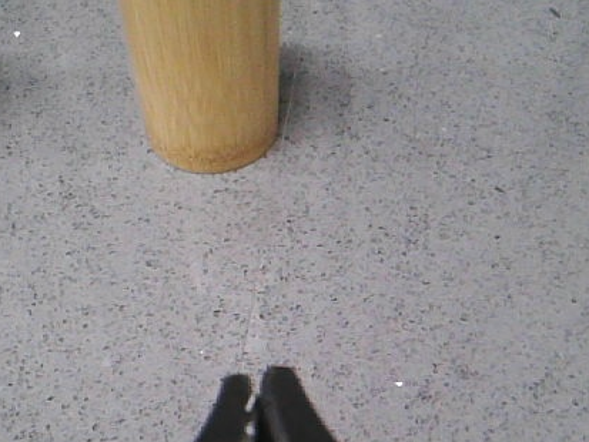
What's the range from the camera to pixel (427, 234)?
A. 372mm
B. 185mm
A
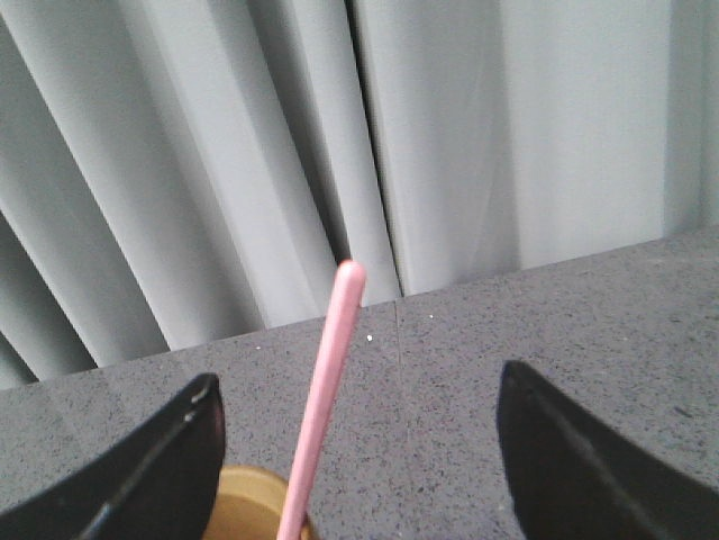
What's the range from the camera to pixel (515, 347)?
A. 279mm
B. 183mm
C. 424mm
C
